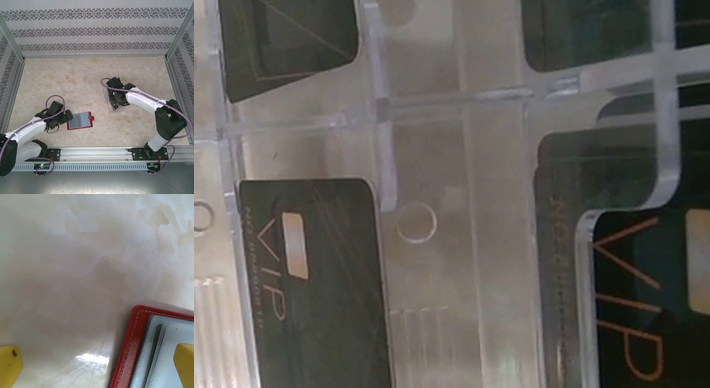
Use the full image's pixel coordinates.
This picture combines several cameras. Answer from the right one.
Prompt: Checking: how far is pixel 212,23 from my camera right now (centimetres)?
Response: approximately 14.3 centimetres

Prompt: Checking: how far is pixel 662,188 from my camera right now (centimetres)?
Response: approximately 7.8 centimetres

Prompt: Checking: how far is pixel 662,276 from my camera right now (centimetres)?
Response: approximately 7.9 centimetres

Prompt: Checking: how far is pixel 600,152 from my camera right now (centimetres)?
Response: approximately 8.5 centimetres

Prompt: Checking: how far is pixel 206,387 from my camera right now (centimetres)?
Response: approximately 14.9 centimetres

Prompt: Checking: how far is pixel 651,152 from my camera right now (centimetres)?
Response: approximately 7.8 centimetres

